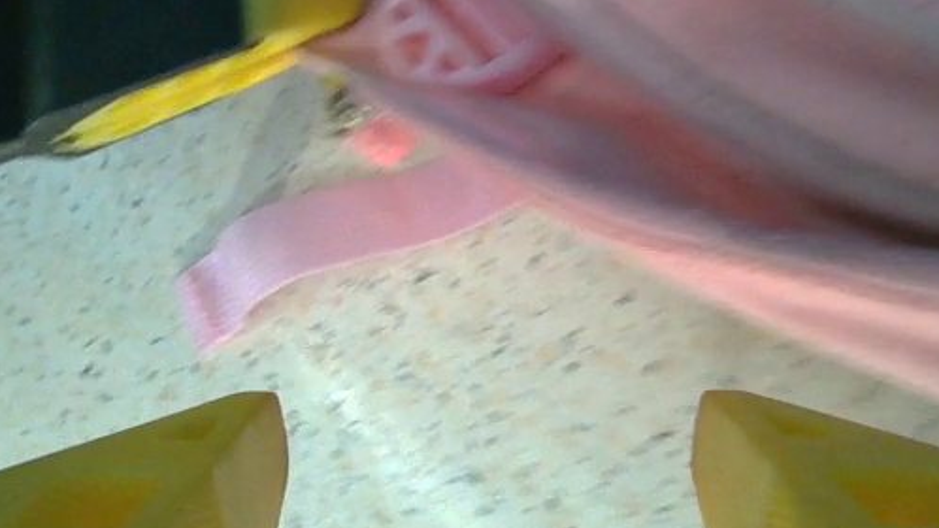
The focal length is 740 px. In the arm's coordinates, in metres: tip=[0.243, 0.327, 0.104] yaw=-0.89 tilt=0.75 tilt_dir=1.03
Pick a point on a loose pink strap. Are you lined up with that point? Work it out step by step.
Loose pink strap: at (344, 234)
Where the gripper would land if lowered vertically: (605, 384)
Offset right in the picture ≈ -0.071 m
Offset up in the picture ≈ 0.039 m
Picture right, in the arm's axes = (cos(yaw), sin(yaw)) = (cos(-0.89), sin(-0.89)) = (0.629, -0.777)
Picture up, in the arm's axes = (-sin(yaw), cos(yaw)) = (0.777, 0.629)
Move = offset right × picture right + offset up × picture up = -0.071 × (0.629, -0.777) + 0.039 × (0.777, 0.629) = (-0.014, 0.080) m
Goal = tip + move = (0.243, 0.327) + (-0.014, 0.080) = (0.229, 0.407) m
Distance to move = √((-0.014)² + 0.080²) = 0.081 m
Lined up (within 0.02 m)? 0.081 ≥ 0.02, so no
